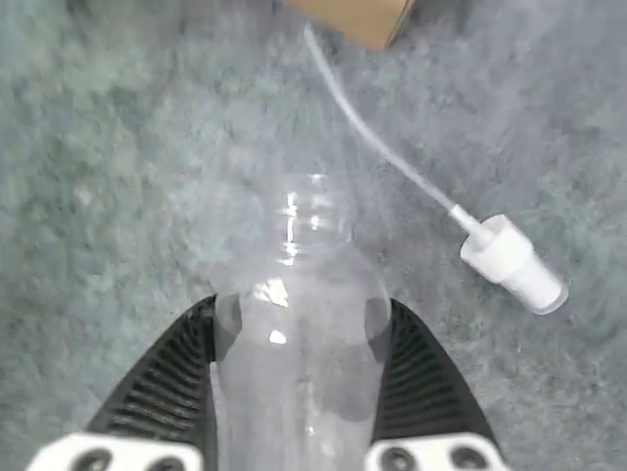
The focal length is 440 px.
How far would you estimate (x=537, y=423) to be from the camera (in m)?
0.207

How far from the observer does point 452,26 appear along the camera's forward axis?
18.5 centimetres

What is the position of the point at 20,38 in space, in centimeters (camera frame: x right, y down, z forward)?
(-13.4, -8.7, 19.4)

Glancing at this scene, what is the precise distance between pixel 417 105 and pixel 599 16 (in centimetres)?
8.3

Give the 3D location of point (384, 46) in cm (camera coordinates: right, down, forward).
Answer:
(2.6, -7.9, 18.4)

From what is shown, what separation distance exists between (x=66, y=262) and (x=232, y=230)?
78mm

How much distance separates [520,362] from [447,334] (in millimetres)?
37

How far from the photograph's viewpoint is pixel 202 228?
199mm

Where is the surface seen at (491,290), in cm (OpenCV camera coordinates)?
(7.6, 2.5, 20.1)

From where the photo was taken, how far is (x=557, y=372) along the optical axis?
0.205 m

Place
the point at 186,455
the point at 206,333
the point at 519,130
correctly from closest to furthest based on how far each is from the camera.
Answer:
the point at 186,455, the point at 206,333, the point at 519,130

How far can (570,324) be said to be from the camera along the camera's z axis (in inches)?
7.97

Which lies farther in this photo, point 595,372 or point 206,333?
point 595,372

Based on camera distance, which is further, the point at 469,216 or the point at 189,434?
the point at 469,216

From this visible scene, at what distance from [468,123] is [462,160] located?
0.052ft

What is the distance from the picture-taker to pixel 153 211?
201 mm

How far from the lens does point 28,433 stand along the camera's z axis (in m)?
0.211

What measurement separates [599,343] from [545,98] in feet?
0.372

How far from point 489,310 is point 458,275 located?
2.2 centimetres

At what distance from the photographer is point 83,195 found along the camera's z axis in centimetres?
19.9

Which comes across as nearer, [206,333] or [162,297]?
[206,333]

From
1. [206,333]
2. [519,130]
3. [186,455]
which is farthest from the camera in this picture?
[519,130]

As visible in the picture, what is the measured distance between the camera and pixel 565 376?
0.205 m
